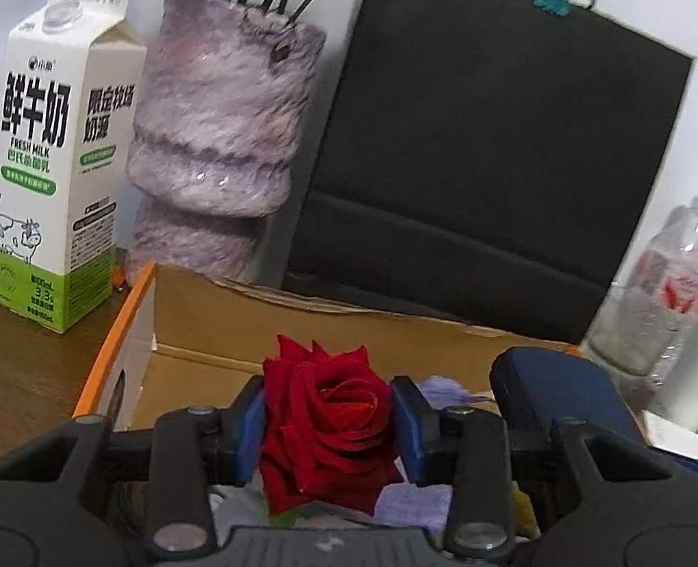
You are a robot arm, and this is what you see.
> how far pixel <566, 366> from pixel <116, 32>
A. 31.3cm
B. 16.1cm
A
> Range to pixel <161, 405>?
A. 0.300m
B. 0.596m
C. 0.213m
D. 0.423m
A
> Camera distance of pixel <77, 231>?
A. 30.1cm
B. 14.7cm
A
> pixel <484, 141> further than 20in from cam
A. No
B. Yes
A
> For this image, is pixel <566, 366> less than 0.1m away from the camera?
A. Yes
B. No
B
